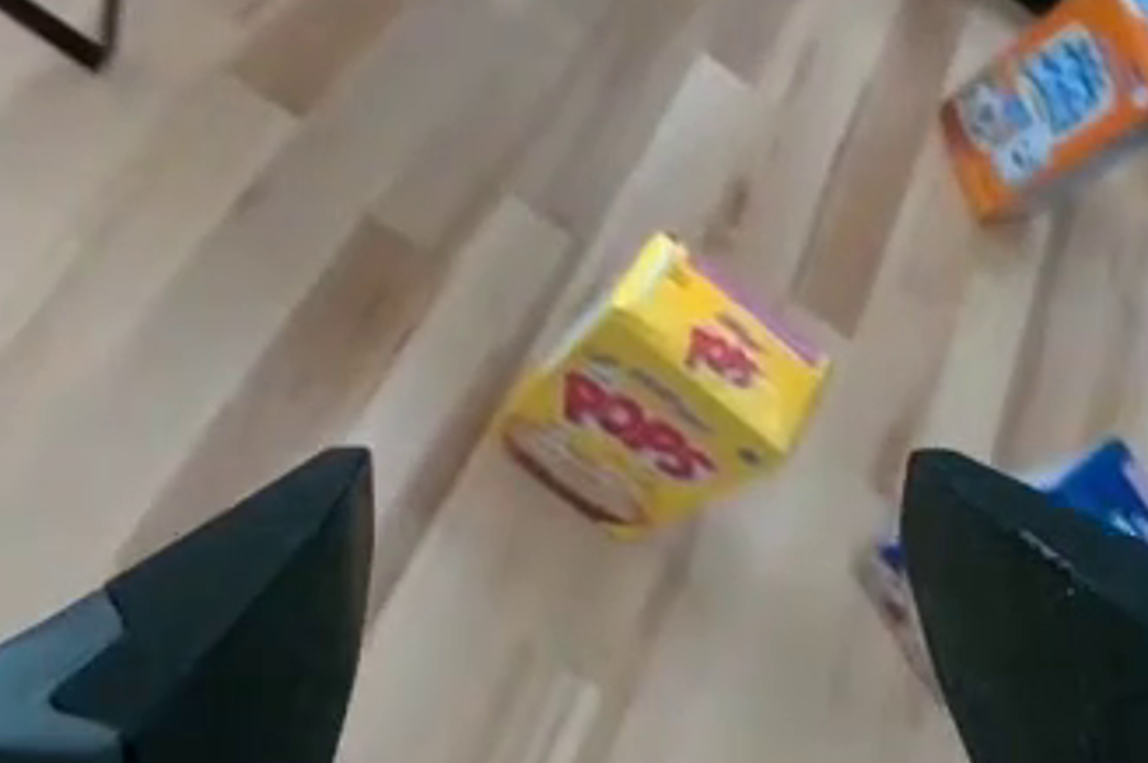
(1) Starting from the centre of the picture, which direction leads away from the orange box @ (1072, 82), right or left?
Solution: left
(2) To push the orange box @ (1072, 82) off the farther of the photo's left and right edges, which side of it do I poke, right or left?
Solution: right
